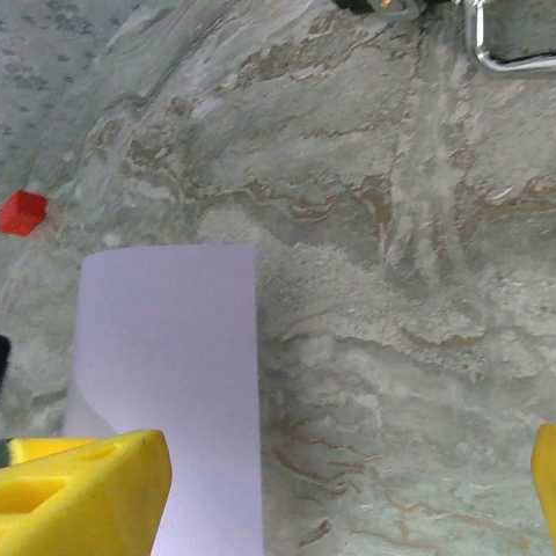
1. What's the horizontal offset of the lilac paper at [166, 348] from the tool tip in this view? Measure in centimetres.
8.5 centimetres to the left
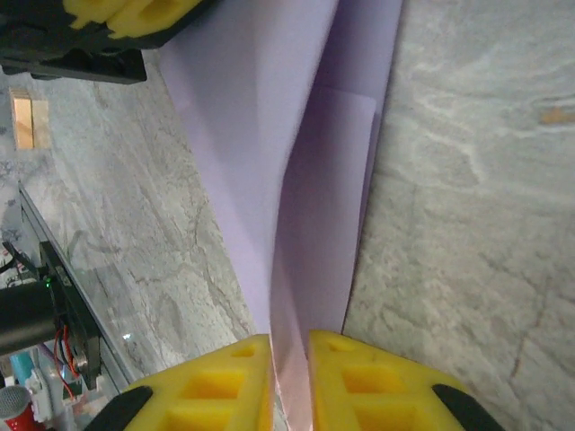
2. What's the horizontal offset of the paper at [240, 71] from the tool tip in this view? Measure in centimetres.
1.5 centimetres to the left
